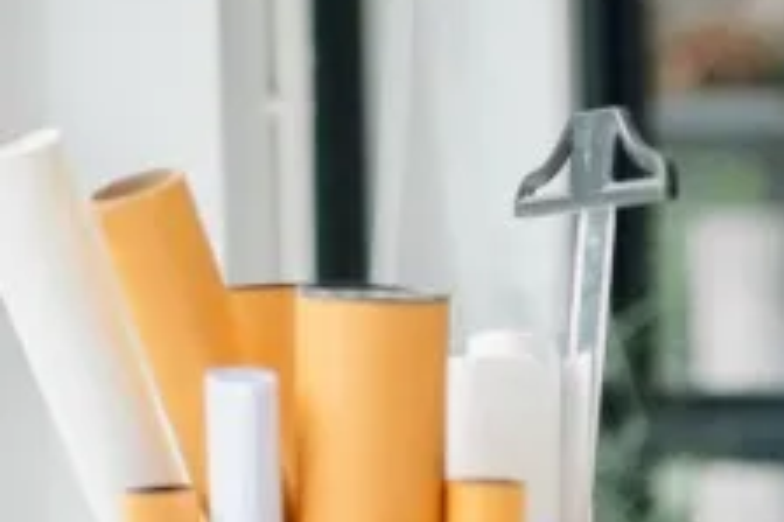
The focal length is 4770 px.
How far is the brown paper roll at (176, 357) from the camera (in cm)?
218.0
